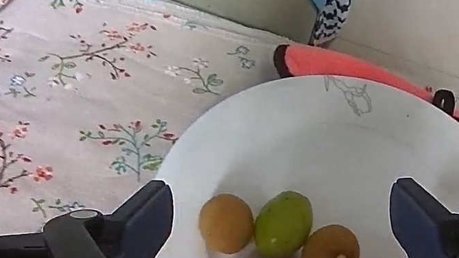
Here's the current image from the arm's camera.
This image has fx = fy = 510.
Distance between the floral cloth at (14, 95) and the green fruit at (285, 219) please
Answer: about 18.8 cm
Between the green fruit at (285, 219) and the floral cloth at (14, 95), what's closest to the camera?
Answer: the green fruit
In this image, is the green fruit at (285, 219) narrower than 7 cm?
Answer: yep
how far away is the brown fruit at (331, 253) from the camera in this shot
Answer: about 22.9 cm
